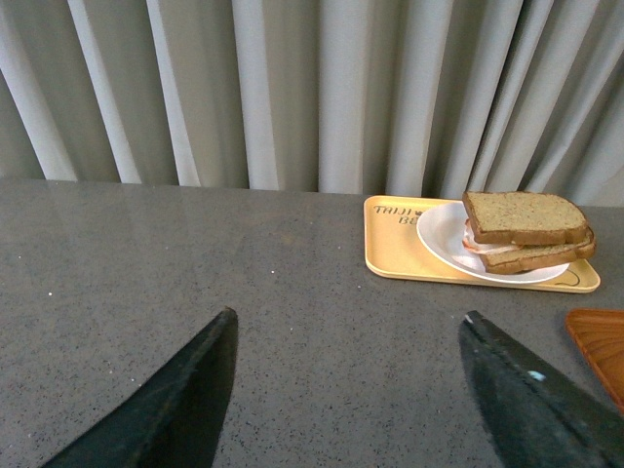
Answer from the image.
Could you estimate how far point (540, 319) is from the camera? Answer in a sentence. Answer: From the viewpoint of this photo, point (540, 319) is 44.4 centimetres away.
How far does the camera sit from point (233, 298)? Tell me briefly. Answer: Point (233, 298) lies at roughly 47.4 centimetres from the camera.
Measure point (332, 344) to point (431, 139), straight line. Tell me briefly. Answer: The estimated distance from point (431, 139) to point (332, 344) is 43.4 centimetres.
Estimate depth: point (338, 243). Answer in a sentence. Answer: The estimated depth of point (338, 243) from the camera is 58.2 centimetres.
Estimate how far from the lens point (431, 139) is. Tell me briefly. Answer: In camera coordinates, point (431, 139) has a depth of 67.9 centimetres.
Can you measure point (540, 319) to point (233, 298)? Tell me briefly. Answer: The distance from point (540, 319) to point (233, 298) is 36.0 centimetres.
I want the one farther from the camera, point (332, 344) or point (234, 45). Answer in a sentence. Answer: Depth comparison of point (332, 344) and point (234, 45): the farther is point (234, 45).
What's the distance from my viewpoint to point (108, 343)? Tell me briefly. Answer: Judging by eye, point (108, 343) is 41.2 centimetres from the camera.
